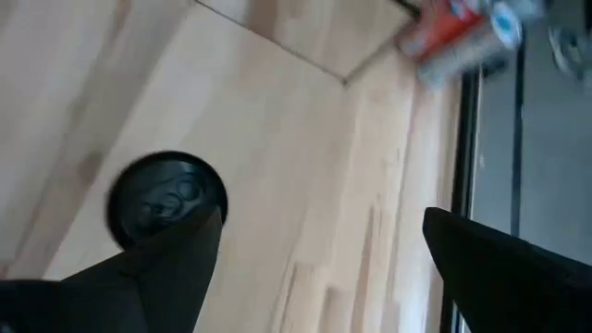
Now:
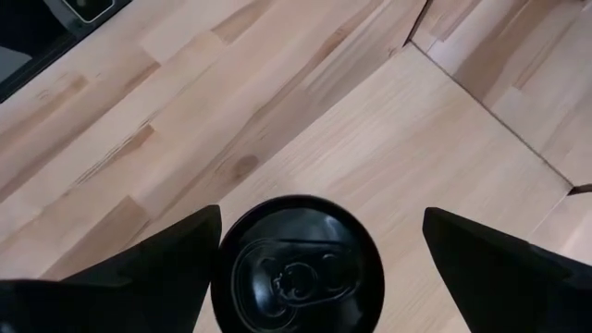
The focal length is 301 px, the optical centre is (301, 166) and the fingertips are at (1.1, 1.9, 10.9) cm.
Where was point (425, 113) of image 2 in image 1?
[230, 60]
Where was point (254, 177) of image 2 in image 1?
[106, 169]
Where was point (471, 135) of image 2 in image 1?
[271, 67]
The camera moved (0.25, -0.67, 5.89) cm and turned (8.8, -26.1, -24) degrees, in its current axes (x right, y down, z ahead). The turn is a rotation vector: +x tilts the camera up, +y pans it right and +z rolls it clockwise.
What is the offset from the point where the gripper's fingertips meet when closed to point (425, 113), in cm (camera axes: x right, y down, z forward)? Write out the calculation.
Match in image 1: (230, 60)
Lens distortion: small, but there's too little parallax to triangulate reliably
Depth by eye ~ 28.0 cm
Right of the camera = (x - centre x) * depth / focal length = (425 - 301) * 28.0 / 301 = 11.5 cm
Down from the camera = (y - centre y) * depth / focal length = (113 - 166) * 28.0 / 301 = -4.9 cm
Offset = (right, down, depth) - fingertips = (11.5, -4.9, 28.0) - (1.1, 1.9, 10.9) = (10.4, -6.8, 17.1) cm
Between the fingers? no
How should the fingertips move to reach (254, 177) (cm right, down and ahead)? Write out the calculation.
Match in image 1: (106, 169)
Lens distortion: small, but there's too little parallax to triangulate reliably
Depth by eye ~ 26.4 cm
Right of the camera = (x - centre x) * depth / focal length = (254 - 301) * 26.4 / 301 = -4.1 cm
Down from the camera = (y - centre y) * depth / focal length = (177 - 166) * 26.4 / 301 = 1.0 cm
Offset = (right, down, depth) - fingertips = (-4.1, 1.0, 26.4) - (1.1, 1.9, 10.9) = (-5.2, -0.9, 15.5) cm
Between the fingers? no
